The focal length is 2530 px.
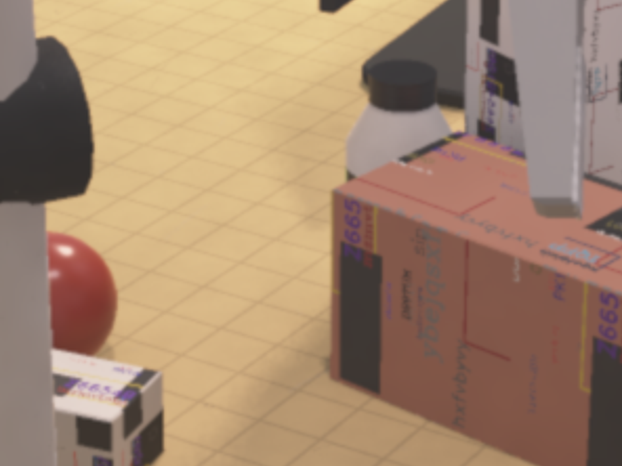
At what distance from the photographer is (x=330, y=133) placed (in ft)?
4.305

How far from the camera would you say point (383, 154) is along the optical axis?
1.092 metres

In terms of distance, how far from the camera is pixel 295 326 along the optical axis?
111.5cm

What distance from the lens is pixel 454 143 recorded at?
1074 mm
